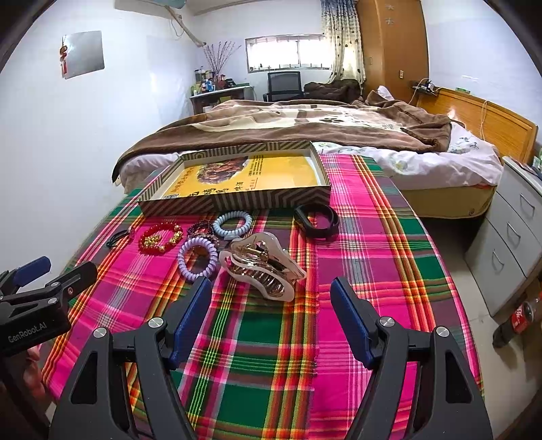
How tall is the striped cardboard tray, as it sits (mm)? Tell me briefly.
It's 31 millimetres tall.
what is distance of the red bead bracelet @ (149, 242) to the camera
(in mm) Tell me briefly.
Close to 270 millimetres.
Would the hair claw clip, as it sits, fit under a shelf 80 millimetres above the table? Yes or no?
Yes.
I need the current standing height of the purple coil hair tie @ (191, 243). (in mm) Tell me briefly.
I'd say 24 millimetres.
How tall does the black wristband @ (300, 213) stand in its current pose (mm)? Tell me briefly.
It stands 17 millimetres high.
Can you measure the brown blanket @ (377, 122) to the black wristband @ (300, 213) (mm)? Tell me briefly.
~1221 millimetres
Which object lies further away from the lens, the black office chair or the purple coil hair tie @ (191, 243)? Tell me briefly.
It's the black office chair.
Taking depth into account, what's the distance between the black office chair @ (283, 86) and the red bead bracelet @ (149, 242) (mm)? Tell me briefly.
I'd say 2725 millimetres.
